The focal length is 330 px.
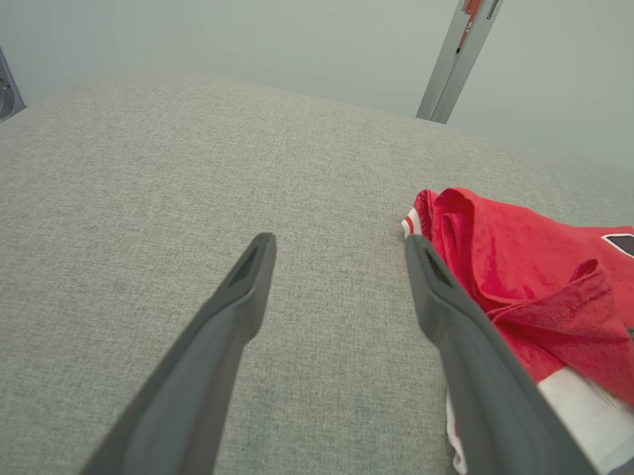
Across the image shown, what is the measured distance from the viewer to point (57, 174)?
0.798 ft

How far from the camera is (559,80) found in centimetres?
62.6

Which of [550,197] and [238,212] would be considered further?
[550,197]

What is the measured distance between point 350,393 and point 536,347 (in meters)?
0.109

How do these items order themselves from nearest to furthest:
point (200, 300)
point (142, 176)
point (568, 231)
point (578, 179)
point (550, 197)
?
point (200, 300) → point (568, 231) → point (142, 176) → point (550, 197) → point (578, 179)

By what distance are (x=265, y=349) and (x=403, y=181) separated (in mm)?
196

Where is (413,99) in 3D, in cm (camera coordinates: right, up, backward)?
(21.5, 30.9, -69.4)

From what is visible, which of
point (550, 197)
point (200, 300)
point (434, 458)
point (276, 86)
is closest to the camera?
point (434, 458)

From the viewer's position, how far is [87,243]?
0.205 metres

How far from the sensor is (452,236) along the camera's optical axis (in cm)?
20.5

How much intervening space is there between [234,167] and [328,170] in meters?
0.082

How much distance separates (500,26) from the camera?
0.575m

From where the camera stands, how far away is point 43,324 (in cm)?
17.0

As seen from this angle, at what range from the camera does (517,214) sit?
0.215 meters

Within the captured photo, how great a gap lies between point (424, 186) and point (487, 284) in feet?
0.443

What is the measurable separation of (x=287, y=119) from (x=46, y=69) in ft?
2.502

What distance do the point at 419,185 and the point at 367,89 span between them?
48.6 centimetres

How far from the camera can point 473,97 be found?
67.7 centimetres

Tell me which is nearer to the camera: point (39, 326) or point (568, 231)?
point (39, 326)

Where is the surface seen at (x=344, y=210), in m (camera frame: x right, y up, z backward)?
(0.022, 0.022, -0.254)

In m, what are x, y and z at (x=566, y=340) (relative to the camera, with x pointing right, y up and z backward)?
(0.135, -0.056, -0.166)

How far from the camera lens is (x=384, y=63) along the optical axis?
0.650 meters

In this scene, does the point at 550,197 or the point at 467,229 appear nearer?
the point at 467,229
